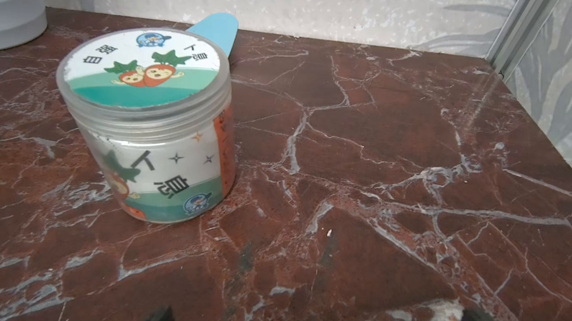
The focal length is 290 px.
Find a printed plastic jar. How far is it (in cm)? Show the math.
Position in the image: (152, 128)
Edge pixels: (91, 153), (231, 85)
Size in the image = √((231 − 91)² + (153 − 85)²) = 156 px
Real size ≈ 8.0 cm
Distance from the camera = focal length × real size / size in the image = 290 × 8.0 / 156 = 14.9 cm
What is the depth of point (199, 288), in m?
0.17
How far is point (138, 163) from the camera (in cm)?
15.3
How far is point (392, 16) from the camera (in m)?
0.43
